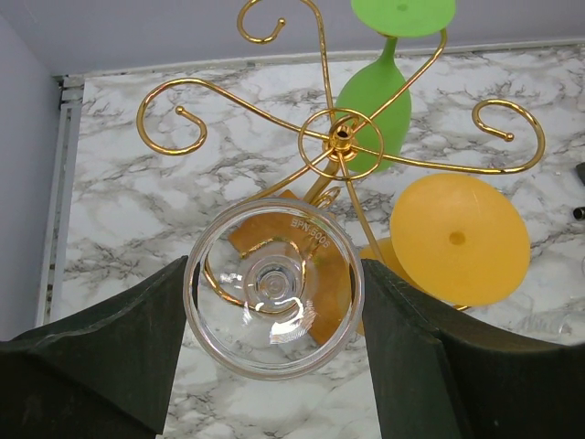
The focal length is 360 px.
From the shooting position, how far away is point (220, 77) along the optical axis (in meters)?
0.656

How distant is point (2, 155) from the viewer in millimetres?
509

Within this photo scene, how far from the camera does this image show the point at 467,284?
0.179 meters

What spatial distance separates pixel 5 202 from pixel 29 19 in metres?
0.295

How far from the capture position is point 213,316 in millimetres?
135

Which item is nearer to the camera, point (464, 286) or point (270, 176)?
point (464, 286)

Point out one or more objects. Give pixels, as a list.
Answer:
- gold wire rack (340,139)
- clear wine glass (272,288)

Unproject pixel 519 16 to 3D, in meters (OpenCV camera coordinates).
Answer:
(0.427, -0.393, 0.672)

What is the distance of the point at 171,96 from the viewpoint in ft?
2.086

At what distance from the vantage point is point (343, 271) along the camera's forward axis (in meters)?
0.139

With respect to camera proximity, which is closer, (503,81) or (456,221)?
(456,221)

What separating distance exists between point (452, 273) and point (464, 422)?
12.6cm

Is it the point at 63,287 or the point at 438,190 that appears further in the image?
the point at 63,287

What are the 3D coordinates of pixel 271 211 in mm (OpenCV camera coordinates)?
(-9, -5, 143)

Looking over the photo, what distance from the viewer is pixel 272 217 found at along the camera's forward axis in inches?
5.64

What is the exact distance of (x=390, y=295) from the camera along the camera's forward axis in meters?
0.105

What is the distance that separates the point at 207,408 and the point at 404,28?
1.550 feet

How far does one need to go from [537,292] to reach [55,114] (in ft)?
2.813
